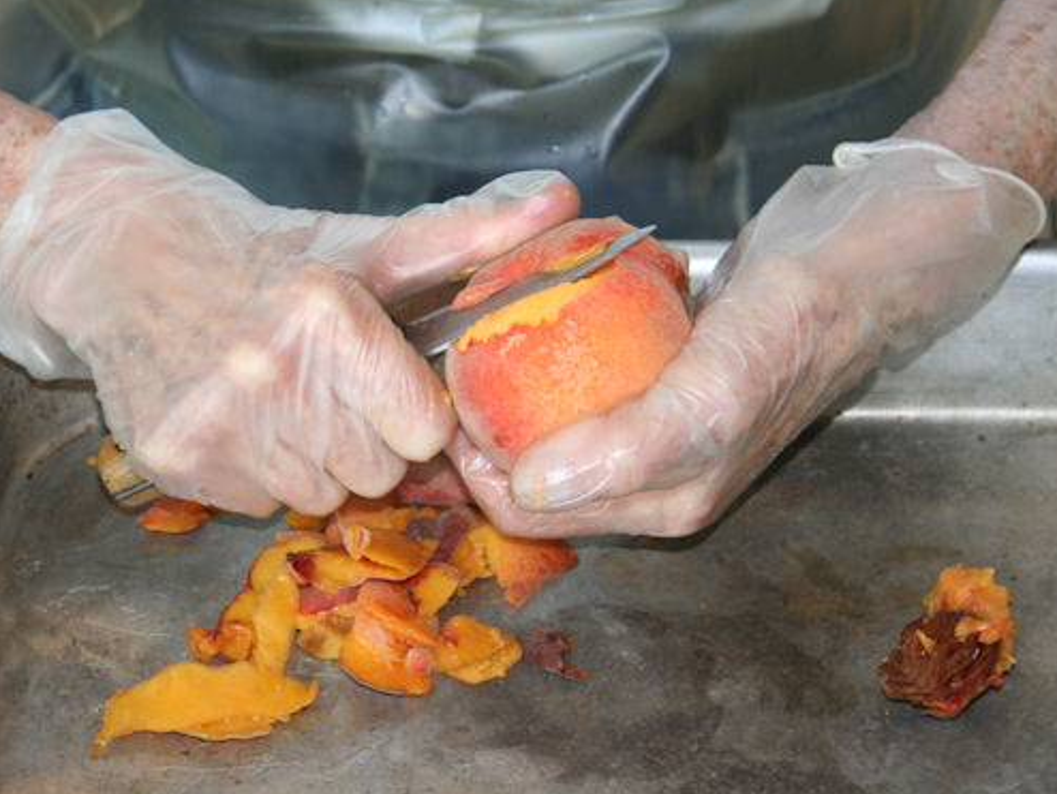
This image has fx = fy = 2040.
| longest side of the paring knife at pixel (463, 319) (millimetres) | 180 |
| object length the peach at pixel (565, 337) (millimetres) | 78 |
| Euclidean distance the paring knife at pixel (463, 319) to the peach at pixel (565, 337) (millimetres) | 37 |
